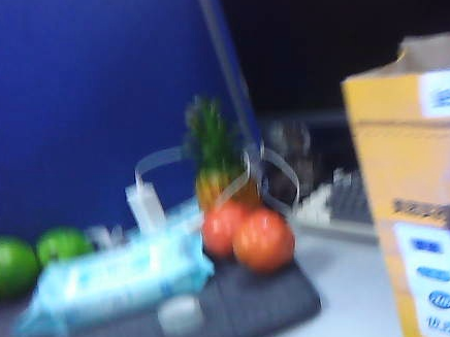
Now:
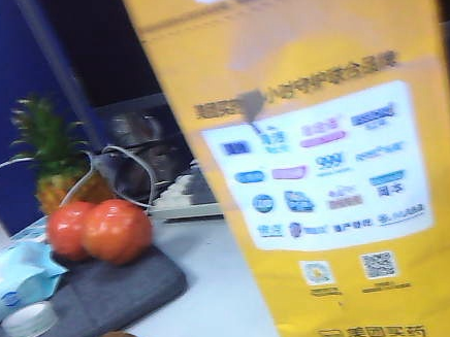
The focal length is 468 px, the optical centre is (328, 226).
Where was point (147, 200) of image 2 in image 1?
[289, 205]
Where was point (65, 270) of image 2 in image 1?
[213, 267]
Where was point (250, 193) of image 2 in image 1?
[429, 286]
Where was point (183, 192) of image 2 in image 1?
[324, 203]
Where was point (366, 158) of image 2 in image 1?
out of view
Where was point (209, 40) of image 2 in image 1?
[428, 146]
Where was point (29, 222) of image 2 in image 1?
[182, 198]
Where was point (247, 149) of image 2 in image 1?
[439, 251]
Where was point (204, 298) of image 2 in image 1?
[337, 330]
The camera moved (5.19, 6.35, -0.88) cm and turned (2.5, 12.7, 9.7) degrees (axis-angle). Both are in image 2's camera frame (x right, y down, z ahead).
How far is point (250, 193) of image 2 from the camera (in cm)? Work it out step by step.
Match in image 1: (429, 286)
Lens distortion: small
Without the rotation = (429, 286) rotated by (-2.5, -12.7, -9.7) degrees = (335, 296)
Parallax in y = 296 - 193 = 103 px
Pixels from centre = 296 - 226 = 70 px
Depth = (focal length * move down - pixels from centre * move ahead) / parallax = (468 * 6.35 - 70 * (-0.88)) / 103 = (2971.8 - (-61.6)) / 103 = 3033.4 / 103 = 29.5 cm
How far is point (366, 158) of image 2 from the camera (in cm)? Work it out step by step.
Match in image 1: out of view, so can't triangulate
Estimated depth: about 25.4 cm
